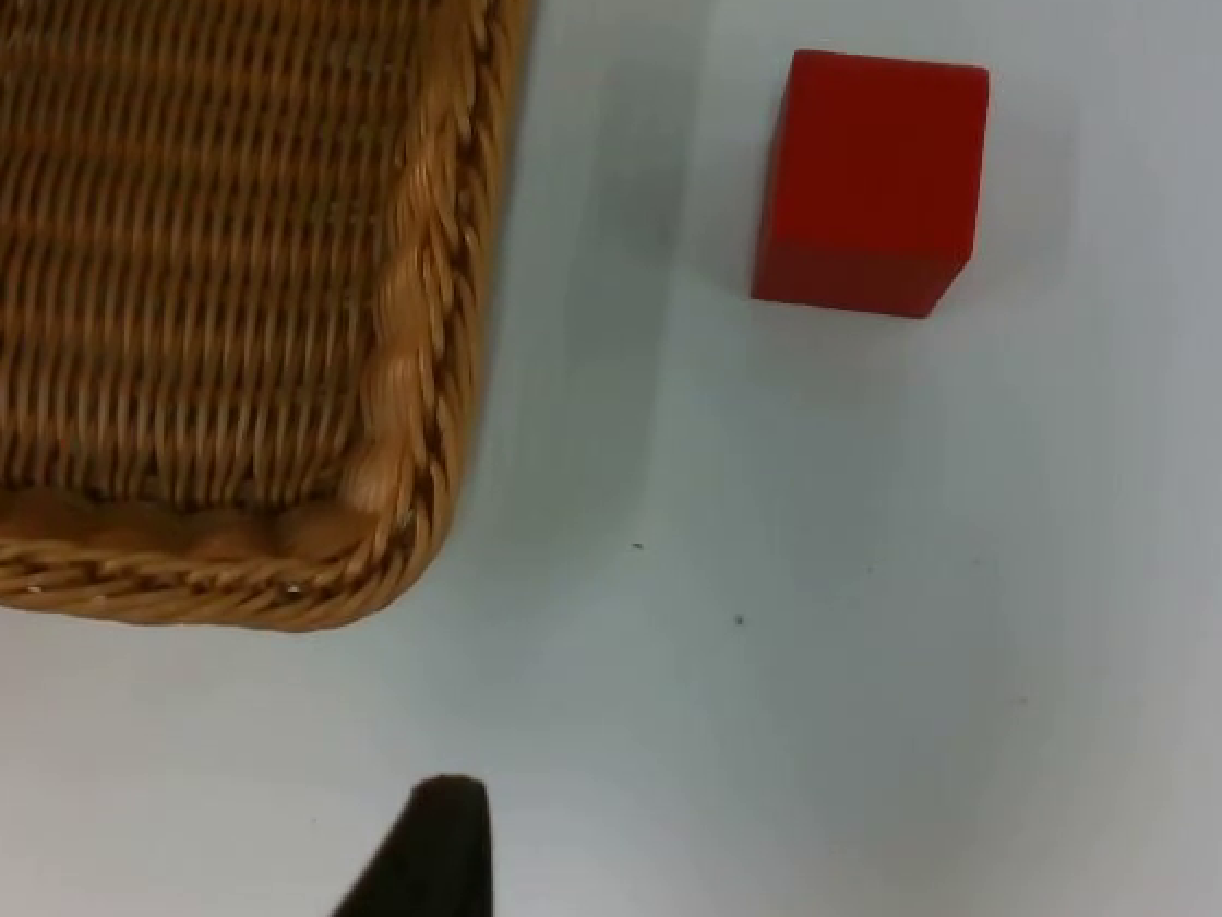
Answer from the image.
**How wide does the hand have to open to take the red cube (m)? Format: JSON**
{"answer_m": 0.051}

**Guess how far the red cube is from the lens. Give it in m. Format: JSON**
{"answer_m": 0.332}

